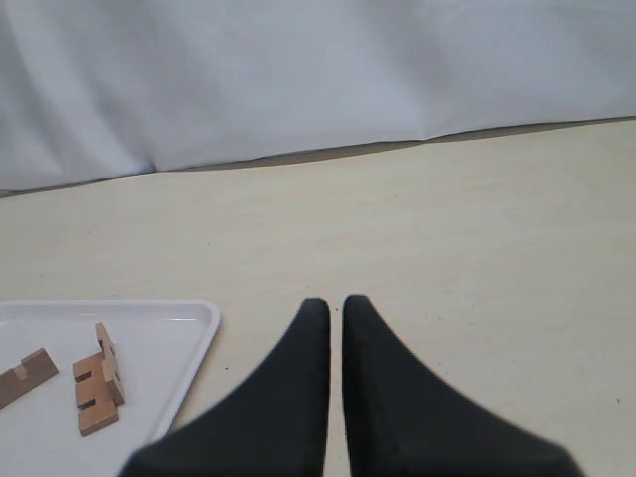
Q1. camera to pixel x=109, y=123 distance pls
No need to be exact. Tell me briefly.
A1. Pixel x=109, y=123 appears at a camera distance of 68cm.

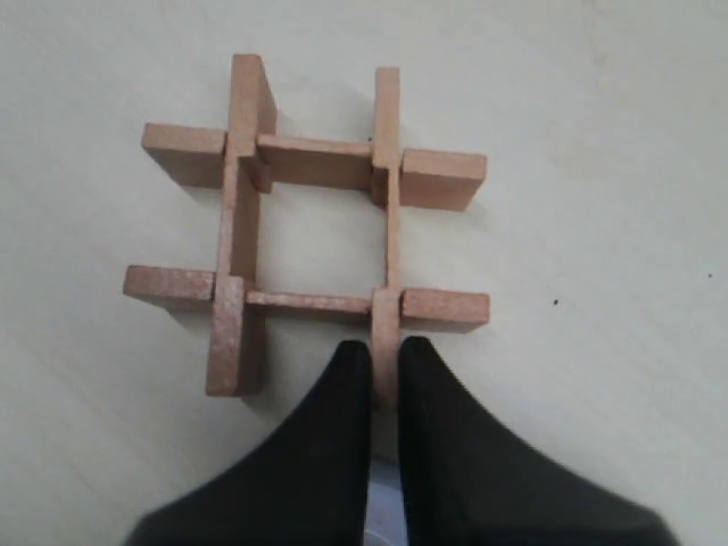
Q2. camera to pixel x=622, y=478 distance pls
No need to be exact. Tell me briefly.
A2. Pixel x=622, y=478 appears at a camera distance of 13cm.

